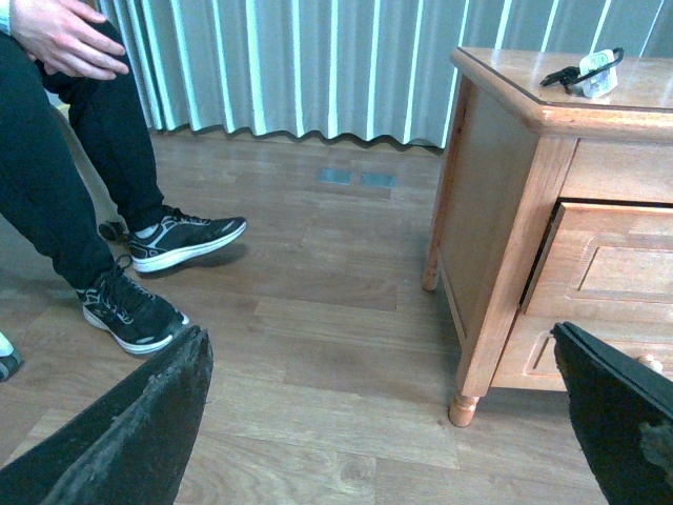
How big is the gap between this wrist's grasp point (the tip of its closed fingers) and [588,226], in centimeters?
43.4

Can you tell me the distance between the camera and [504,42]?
1548 millimetres

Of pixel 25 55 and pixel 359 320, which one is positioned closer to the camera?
pixel 25 55

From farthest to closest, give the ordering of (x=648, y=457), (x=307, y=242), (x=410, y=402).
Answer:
(x=307, y=242) → (x=410, y=402) → (x=648, y=457)

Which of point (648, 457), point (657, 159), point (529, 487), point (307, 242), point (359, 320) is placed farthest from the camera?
point (307, 242)

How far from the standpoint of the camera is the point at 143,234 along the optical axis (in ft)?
3.169

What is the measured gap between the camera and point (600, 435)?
8.3 centimetres

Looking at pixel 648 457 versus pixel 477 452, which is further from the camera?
pixel 477 452

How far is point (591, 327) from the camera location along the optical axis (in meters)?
0.524

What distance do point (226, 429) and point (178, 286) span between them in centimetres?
40.6

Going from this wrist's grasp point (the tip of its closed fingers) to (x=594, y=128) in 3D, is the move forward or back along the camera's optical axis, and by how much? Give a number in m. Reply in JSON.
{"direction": "forward", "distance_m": 0.275}

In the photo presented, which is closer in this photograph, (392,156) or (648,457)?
(648,457)

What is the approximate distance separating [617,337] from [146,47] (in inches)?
72.12

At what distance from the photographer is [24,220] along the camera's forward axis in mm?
694

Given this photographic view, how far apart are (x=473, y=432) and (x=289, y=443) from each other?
29.3cm

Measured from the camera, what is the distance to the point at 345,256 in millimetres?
1095

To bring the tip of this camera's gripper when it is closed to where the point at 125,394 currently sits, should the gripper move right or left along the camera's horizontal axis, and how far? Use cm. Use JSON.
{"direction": "left", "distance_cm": 4.7}

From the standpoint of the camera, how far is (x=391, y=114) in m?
1.761

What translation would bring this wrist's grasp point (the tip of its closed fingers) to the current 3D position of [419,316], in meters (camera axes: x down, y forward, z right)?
(0.105, 0.804, 0.168)

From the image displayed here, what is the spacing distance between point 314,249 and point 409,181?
0.580 metres

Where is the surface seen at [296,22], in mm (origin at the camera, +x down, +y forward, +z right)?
(-880, 1553, -150)

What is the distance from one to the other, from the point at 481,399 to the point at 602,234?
0.386 m

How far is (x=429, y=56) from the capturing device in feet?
5.302

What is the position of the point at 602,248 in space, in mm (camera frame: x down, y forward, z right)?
(-11, 460, 294)

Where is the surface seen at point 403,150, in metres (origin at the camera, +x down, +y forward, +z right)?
(-0.457, 1.780, 0.285)

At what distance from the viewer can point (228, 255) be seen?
107.4cm

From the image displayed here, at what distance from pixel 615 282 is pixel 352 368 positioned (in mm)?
450
